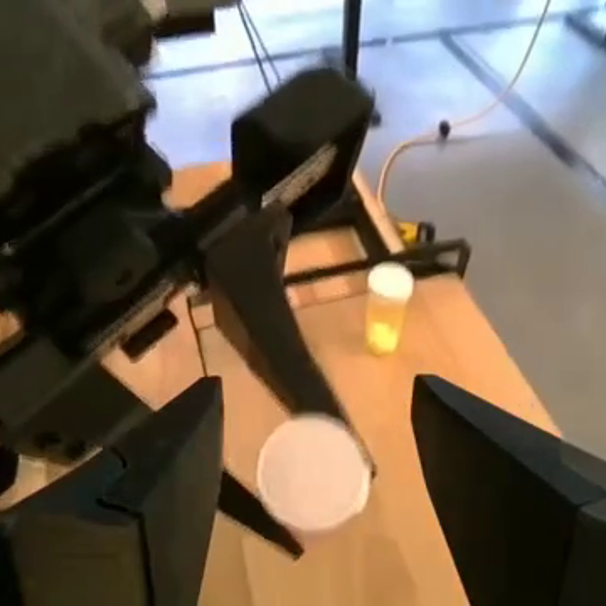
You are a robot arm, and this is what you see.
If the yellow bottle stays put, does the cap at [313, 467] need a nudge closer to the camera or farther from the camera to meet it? farther
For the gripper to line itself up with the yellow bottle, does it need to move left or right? right
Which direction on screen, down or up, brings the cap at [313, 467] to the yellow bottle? up
